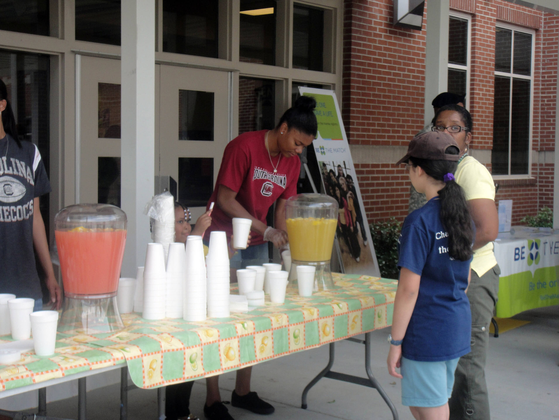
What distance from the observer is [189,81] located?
229 inches

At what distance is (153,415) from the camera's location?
3846 millimetres

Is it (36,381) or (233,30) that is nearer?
(36,381)

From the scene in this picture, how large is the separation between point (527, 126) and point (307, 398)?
355 inches

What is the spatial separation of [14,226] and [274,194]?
1.50 metres

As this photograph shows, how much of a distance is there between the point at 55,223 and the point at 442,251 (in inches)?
57.2

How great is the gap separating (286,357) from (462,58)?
6346mm

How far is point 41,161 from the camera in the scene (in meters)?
2.92

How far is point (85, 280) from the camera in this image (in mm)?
2146

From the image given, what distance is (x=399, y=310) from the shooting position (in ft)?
8.03

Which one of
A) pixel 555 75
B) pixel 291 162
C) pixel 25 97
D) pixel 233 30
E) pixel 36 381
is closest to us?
pixel 36 381

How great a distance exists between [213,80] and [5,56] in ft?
6.25

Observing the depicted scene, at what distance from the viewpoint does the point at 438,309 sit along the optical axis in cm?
246

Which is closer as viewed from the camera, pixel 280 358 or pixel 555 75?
pixel 280 358

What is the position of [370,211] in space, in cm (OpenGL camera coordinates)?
(110, -1, -747)

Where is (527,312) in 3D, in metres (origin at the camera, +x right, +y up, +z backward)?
(2.76, -1.14, -6.91)

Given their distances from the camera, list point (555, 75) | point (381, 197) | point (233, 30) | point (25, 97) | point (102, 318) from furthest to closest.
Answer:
point (555, 75), point (381, 197), point (233, 30), point (25, 97), point (102, 318)

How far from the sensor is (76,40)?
5016 mm

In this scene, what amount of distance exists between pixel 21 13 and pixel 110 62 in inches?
29.9

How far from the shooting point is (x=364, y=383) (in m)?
3.61

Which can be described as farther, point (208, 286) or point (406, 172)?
point (406, 172)

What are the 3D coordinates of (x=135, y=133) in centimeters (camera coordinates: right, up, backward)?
(-76, 40, -325)

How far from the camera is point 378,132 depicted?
7457 mm
